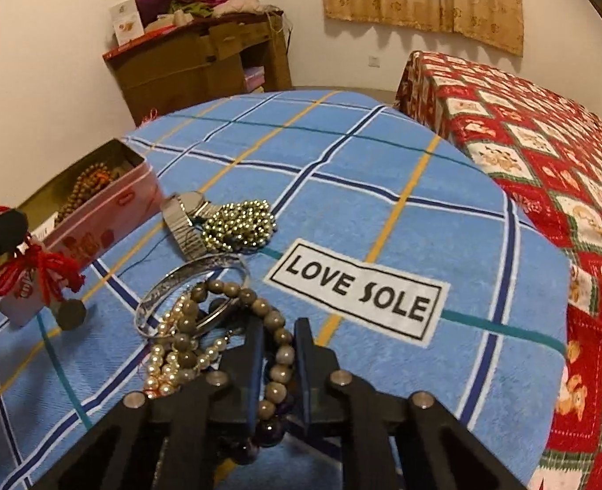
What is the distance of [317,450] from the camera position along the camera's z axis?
0.288 ft

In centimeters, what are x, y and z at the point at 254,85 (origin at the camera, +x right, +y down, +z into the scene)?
(-25.8, -96.8, 142.1)

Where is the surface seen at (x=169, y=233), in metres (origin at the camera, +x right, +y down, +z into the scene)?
(-0.101, -0.009, 0.191)

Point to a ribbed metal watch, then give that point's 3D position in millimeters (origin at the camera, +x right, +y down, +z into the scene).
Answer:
(184, 221), at (-78, -16, 170)

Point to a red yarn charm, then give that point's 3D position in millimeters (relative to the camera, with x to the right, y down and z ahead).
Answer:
(61, 264), at (-115, 8, 92)

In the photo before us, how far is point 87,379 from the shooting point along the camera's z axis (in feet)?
0.359

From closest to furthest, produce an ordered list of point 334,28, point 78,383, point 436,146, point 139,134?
1. point 78,383
2. point 436,146
3. point 139,134
4. point 334,28

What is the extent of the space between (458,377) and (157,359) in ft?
0.456

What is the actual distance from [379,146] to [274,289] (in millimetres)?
166

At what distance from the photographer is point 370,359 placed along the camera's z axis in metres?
0.114

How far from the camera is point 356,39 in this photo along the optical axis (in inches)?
61.14

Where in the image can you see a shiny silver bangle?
(195, 283)

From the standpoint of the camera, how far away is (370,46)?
61.72 inches

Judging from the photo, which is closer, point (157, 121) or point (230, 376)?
point (230, 376)

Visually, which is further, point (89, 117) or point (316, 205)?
point (89, 117)

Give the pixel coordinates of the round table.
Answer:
(350, 168)

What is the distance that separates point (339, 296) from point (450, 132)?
39.0cm

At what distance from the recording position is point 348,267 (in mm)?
152

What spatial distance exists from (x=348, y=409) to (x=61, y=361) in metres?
0.184

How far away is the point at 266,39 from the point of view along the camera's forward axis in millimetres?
1385

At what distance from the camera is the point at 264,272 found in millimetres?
159
